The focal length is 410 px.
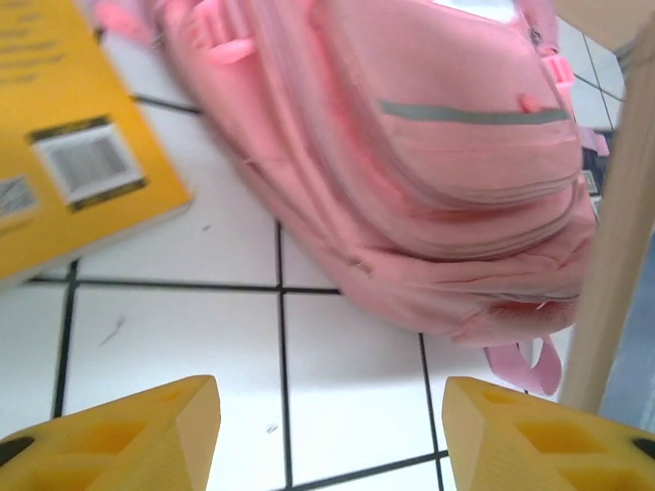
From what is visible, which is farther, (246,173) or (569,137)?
(569,137)

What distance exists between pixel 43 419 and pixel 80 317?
0.134 feet

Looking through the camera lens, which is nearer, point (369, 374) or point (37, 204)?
point (37, 204)

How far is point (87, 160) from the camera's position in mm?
177

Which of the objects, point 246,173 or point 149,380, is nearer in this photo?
point 149,380

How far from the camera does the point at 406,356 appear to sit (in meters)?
0.256

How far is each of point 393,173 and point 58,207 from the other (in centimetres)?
14.9

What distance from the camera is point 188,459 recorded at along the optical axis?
7.7cm

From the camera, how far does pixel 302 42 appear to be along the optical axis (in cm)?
18.6

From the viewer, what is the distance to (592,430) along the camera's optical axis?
67 millimetres

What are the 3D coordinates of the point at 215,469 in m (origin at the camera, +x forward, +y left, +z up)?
(0.182, 0.050, -0.100)

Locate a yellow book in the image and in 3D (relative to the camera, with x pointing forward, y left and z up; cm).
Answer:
(71, 133), at (17.7, 11.2, 5.1)

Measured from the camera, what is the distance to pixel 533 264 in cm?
24.5

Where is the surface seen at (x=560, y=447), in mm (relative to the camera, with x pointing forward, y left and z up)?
(72, -42, -36)

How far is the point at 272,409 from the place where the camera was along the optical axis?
203 millimetres

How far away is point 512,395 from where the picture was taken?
0.263ft

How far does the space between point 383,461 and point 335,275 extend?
10.8 centimetres

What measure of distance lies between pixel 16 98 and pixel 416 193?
7.25 inches
